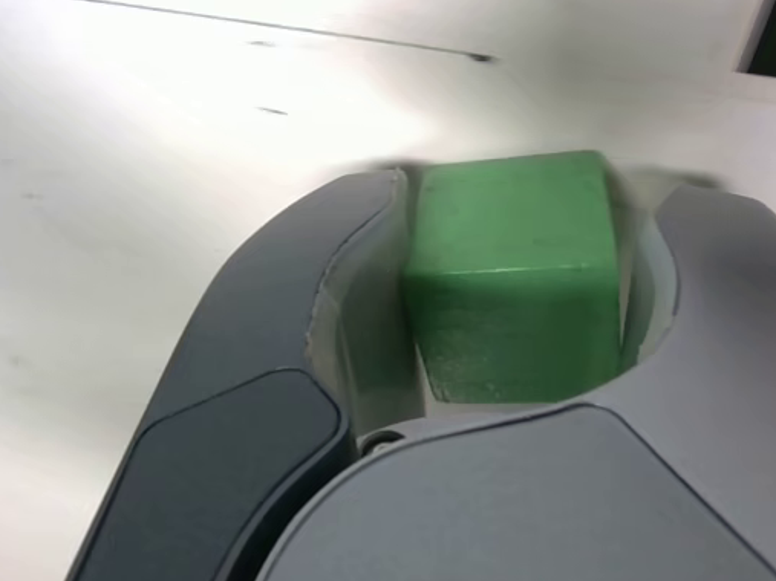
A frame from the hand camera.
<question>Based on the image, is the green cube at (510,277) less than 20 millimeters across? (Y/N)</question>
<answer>N</answer>
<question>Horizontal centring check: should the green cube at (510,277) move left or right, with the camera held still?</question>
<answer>left</answer>
